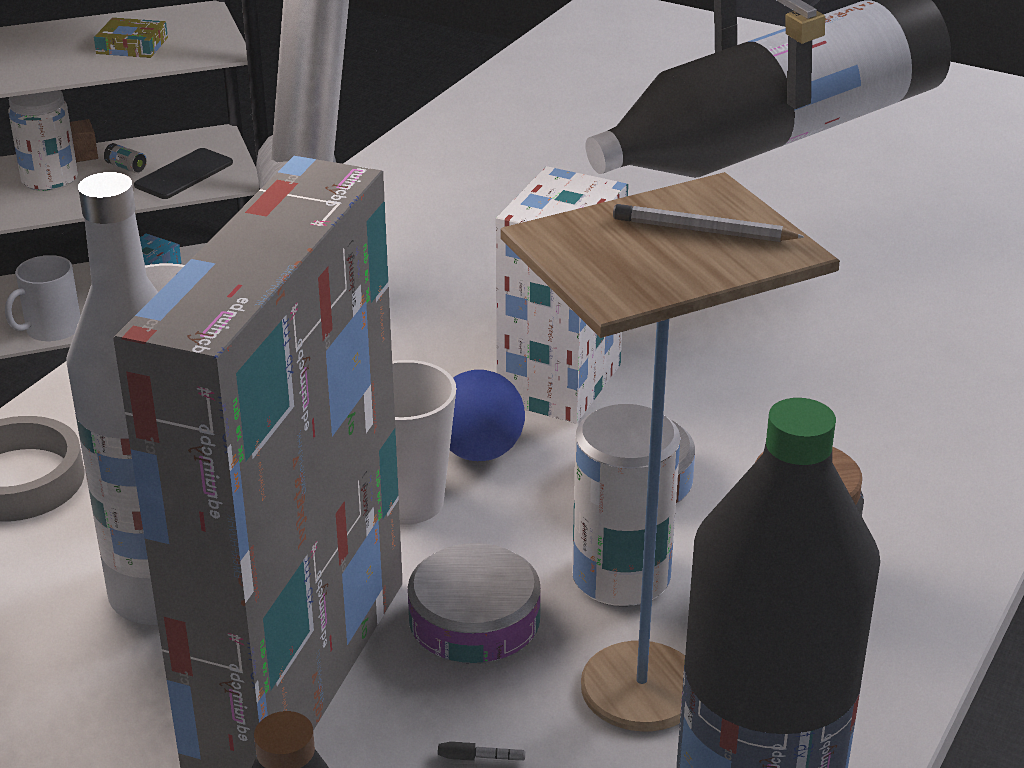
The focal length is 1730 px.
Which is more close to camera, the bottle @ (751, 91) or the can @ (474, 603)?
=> can
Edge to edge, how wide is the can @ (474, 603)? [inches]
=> 3.3
